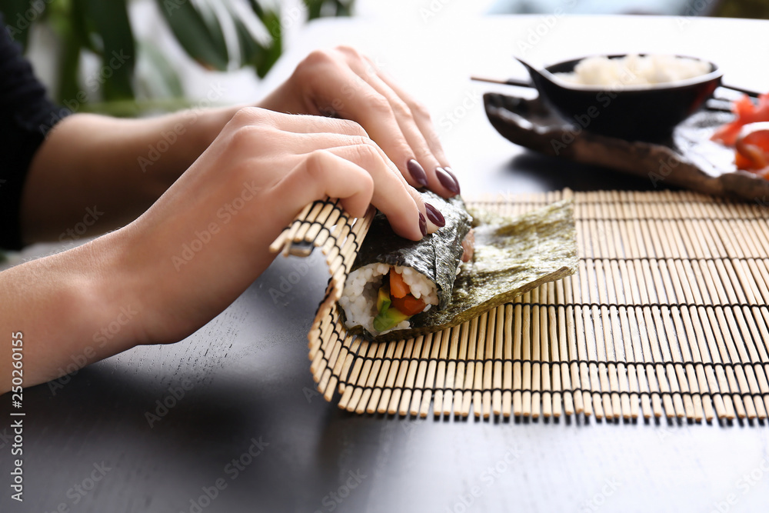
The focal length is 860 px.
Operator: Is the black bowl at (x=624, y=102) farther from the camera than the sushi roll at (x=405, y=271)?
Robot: Yes
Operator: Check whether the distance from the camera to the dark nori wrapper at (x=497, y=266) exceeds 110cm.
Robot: No
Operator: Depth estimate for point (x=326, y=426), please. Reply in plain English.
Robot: In this image, the depth of point (x=326, y=426) is roughly 37.3cm.
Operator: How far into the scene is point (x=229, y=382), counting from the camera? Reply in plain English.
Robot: The z-distance from the camera to point (x=229, y=382) is 40.0cm.
